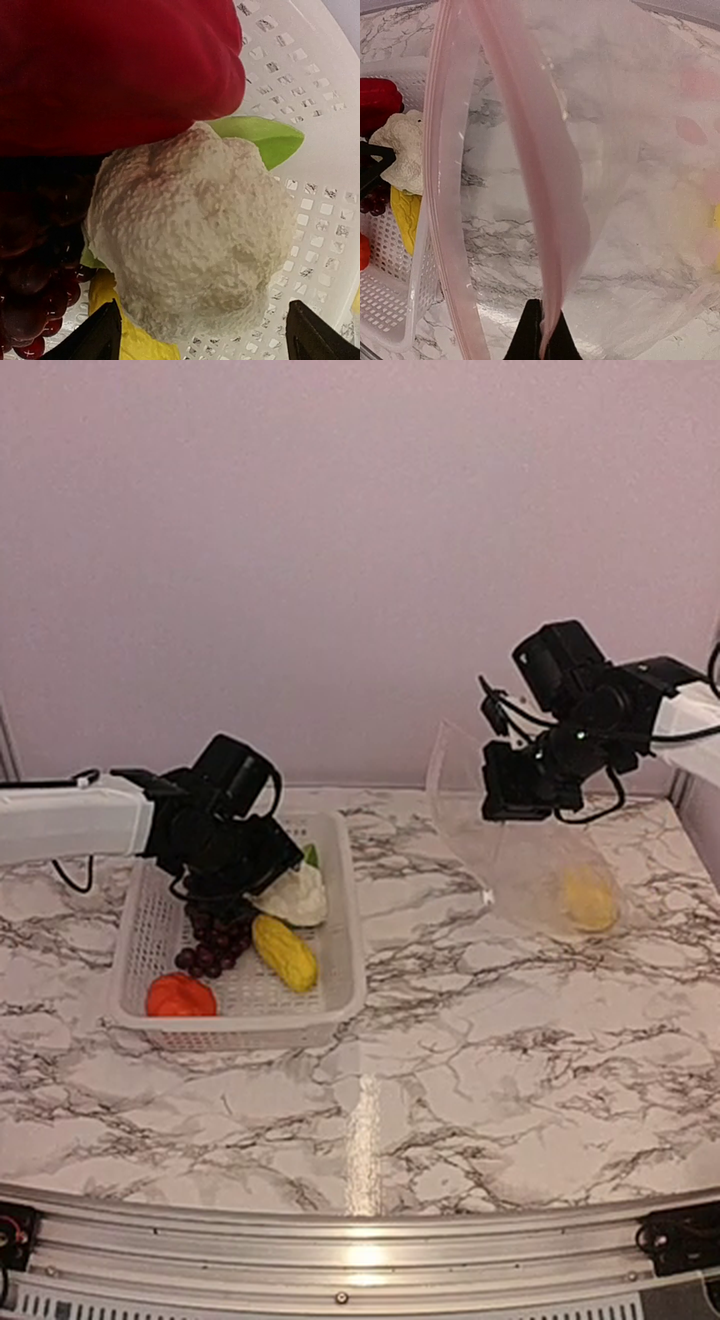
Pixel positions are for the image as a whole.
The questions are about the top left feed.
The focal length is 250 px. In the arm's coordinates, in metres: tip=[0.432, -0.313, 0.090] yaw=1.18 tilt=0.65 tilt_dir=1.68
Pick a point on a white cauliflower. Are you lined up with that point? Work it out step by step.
White cauliflower: pixel (189, 225)
Going straight down, the gripper lands at: (202, 316)
Gap right in the image ≈ -0.011 m
Gap up in the image ≈ 0.044 m
Image right, in the arm's axes = (cos(yaw), sin(yaw)) = (cos(1.18), sin(1.18)) = (0.381, 0.925)
Image up, in the arm's axes = (-sin(yaw), cos(yaw)) = (-0.925, 0.381)
Move = gap right · image right + gap up · image up = -0.011 · (0.381, 0.925) + 0.044 · (-0.925, 0.381) = (-0.045, 0.007) m
Target = tip + move = (0.432, -0.313) + (-0.045, 0.007) = (0.387, -0.306) m
Distance to move = √((-0.045)² + 0.007²) = 0.046 m
Lined up (within 0.02 m)? 0.046 ≥ 0.02, so no
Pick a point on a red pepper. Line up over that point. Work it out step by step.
Red pepper: pixel (90, 68)
Going straight down, the gripper lands at: (202, 316)
Gap right in the image ≈ -0.040 m
Gap up in the image ≈ 0.081 m
Image right, in the arm's axes = (cos(yaw), sin(yaw)) = (cos(1.18), sin(1.18)) = (0.381, 0.925)
Image up, in the arm's axes = (-sin(yaw), cos(yaw)) = (-0.925, 0.381)
Move = gap right · image right + gap up · image up = -0.040 · (0.381, 0.925) + 0.081 · (-0.925, 0.381) = (-0.090, -0.006) m
Target = tip + move = (0.432, -0.313) + (-0.090, -0.006) = (0.342, -0.319) m
Distance to move = √((-0.090)² + (-0.006)²) = 0.090 m
Lined up already (within 0.02 m)? 0.090 ≥ 0.02, so no
